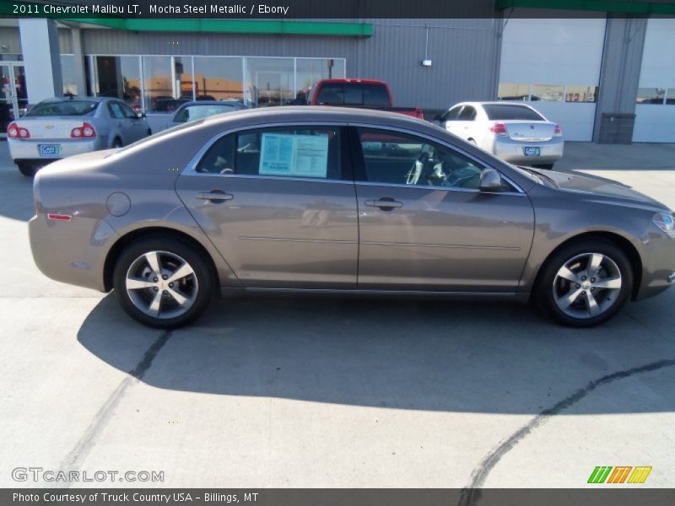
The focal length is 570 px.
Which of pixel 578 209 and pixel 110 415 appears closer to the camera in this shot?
pixel 110 415

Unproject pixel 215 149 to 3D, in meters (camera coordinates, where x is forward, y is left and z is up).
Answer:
(4.11, 0.88, 0.75)

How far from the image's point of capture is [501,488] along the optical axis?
2.66 m

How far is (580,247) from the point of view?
4223 millimetres

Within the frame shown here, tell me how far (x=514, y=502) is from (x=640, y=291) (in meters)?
2.51

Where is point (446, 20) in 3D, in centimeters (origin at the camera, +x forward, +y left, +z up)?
(1856, -356, 758)

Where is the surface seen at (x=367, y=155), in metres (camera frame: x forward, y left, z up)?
(4.20, -0.22, 0.72)

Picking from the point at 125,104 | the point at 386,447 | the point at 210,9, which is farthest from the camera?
the point at 210,9

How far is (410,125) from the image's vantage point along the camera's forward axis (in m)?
4.20

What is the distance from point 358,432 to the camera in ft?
10.1

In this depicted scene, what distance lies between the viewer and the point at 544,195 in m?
4.19

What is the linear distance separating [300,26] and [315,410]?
1679 cm

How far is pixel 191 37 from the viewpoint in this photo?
60.6 feet

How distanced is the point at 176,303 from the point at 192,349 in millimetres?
447

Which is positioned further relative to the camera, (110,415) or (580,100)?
(580,100)

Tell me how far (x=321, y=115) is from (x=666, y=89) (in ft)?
65.6

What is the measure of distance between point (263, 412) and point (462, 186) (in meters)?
2.16

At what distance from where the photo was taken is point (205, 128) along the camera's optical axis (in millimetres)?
4156

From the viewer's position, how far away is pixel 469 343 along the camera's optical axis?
414cm

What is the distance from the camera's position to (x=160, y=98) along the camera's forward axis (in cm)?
1912

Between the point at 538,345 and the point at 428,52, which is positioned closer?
the point at 538,345

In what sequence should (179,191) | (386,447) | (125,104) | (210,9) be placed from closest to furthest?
(386,447) < (179,191) < (125,104) < (210,9)

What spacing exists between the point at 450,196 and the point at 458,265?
0.51m
